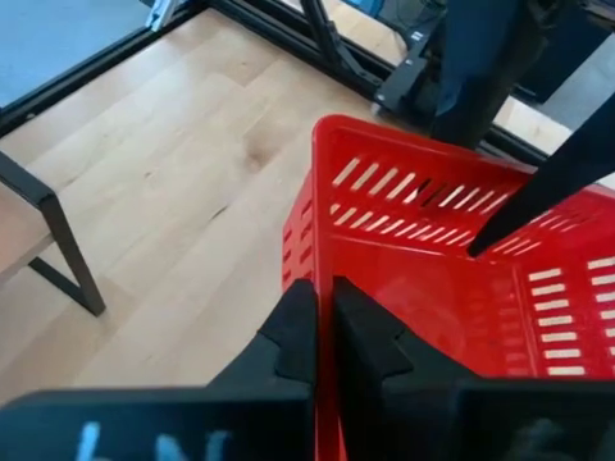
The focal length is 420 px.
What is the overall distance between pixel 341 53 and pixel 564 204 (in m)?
0.424

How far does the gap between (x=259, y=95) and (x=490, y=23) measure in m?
0.389

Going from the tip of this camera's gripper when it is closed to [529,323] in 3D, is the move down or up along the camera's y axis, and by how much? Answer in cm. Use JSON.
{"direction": "down", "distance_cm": 2.6}

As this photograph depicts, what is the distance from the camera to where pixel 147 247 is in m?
0.372

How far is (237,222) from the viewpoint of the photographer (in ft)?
1.332

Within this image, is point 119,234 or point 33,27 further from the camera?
point 33,27

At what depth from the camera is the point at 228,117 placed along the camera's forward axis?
46.7 cm

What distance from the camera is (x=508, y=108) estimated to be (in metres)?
0.571

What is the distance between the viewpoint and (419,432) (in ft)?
0.173

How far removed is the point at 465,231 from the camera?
19.1 centimetres

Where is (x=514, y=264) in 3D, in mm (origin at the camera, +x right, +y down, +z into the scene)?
(104, 17, 216)

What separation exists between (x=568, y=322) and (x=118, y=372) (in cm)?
30.2

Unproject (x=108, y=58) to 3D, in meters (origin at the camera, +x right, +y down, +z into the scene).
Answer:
(-0.229, -0.198, 0.465)

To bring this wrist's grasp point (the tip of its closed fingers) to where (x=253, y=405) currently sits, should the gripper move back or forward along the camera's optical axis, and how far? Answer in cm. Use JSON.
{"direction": "back", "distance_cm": 7.5}

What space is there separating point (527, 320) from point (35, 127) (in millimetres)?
448

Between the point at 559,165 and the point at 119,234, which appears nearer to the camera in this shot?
the point at 559,165

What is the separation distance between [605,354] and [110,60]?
513 mm

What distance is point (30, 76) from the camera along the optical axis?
125.9 centimetres

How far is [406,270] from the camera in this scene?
190 mm

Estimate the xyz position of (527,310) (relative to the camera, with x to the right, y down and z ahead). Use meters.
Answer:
(0.107, 0.039, 0.210)

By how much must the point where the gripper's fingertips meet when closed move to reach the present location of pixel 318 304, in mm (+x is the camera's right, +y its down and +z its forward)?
(-2, -2, -13)

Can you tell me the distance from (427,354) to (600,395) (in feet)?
0.107

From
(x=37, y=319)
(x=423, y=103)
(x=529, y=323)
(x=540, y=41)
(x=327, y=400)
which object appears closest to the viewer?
(x=327, y=400)

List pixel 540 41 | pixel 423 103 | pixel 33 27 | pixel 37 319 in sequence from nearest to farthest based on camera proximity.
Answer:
pixel 540 41 → pixel 37 319 → pixel 423 103 → pixel 33 27

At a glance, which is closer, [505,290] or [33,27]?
[505,290]

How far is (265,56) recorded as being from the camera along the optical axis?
0.526m

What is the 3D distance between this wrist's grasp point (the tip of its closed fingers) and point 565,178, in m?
0.091
